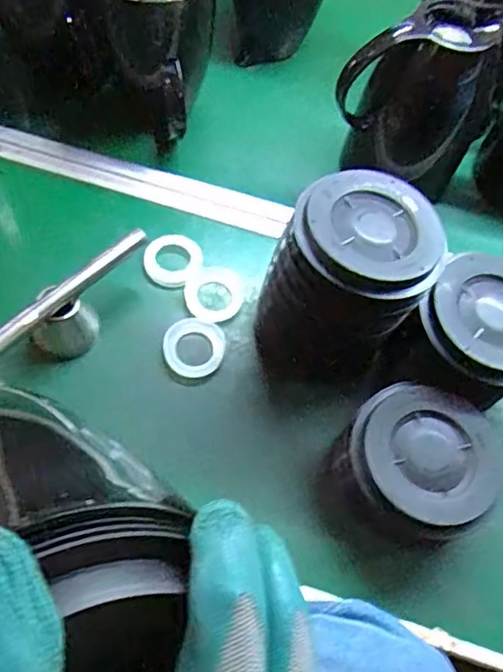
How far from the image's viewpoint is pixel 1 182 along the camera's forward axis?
0.64m

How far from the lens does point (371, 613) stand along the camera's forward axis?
467 mm

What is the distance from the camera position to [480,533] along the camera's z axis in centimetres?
52.3

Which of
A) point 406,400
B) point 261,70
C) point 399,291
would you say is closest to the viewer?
point 399,291

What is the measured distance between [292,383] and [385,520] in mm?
143

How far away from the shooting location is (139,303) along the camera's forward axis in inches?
23.18

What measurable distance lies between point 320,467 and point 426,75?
39.3 cm

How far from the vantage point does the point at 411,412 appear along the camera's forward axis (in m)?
0.50

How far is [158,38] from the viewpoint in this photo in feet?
1.95

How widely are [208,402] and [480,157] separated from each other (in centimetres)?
44.6

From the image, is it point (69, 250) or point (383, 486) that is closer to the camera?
point (383, 486)

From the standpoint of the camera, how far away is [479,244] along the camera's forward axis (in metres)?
0.74

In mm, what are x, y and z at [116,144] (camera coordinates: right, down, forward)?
(-168, -237, 716)

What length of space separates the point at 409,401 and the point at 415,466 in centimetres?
5.4

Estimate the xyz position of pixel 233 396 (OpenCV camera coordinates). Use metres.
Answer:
(-0.017, 0.056, 0.561)

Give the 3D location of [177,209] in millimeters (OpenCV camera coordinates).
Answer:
(-84, -144, 660)

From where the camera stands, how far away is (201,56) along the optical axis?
2.036 ft

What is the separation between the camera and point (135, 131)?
0.70 meters

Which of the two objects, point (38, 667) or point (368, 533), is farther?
point (368, 533)

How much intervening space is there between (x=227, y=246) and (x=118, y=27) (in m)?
0.26

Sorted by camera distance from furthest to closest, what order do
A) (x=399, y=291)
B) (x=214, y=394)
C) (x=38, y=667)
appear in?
(x=214, y=394), (x=399, y=291), (x=38, y=667)

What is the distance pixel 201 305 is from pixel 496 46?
0.37 meters
